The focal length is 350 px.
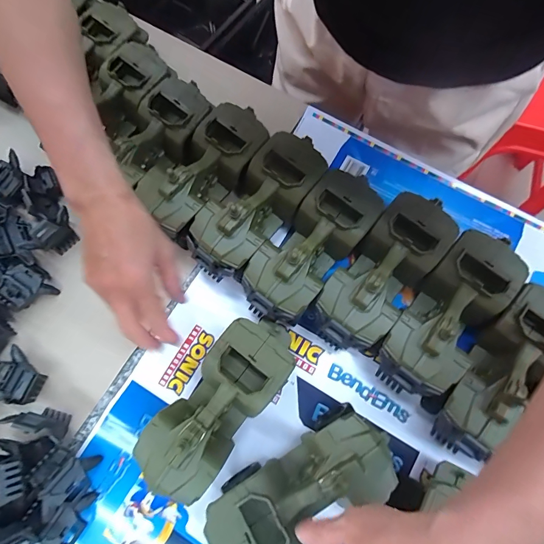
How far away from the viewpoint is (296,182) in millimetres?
396

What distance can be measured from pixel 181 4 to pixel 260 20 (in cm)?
32.0

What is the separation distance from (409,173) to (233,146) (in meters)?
0.234

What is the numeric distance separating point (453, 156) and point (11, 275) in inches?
23.63

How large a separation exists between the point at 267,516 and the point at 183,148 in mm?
409

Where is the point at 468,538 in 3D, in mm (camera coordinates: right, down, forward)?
(104, 141, 184)

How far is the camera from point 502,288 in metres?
0.356

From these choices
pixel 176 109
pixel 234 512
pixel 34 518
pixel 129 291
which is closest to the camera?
pixel 129 291

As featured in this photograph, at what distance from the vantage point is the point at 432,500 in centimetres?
30.4

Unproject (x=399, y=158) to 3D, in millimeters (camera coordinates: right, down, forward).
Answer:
(171, -152, 468)

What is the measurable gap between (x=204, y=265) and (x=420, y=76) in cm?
32.7

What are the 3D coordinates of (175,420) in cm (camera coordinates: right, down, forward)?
(-9.3, 14.3, 33.6)

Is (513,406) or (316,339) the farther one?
(316,339)

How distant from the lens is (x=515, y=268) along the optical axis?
362mm

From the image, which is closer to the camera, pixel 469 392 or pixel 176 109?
pixel 469 392

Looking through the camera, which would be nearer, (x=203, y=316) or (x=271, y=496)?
(x=271, y=496)

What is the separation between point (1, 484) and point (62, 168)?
0.956 ft

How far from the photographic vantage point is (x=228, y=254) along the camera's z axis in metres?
0.376

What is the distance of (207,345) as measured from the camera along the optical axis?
1.358 ft

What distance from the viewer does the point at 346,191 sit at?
0.391m

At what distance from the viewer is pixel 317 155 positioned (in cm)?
40.0

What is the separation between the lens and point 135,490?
1.225 feet

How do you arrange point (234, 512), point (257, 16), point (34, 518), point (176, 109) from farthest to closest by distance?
point (257, 16) > point (176, 109) > point (34, 518) > point (234, 512)
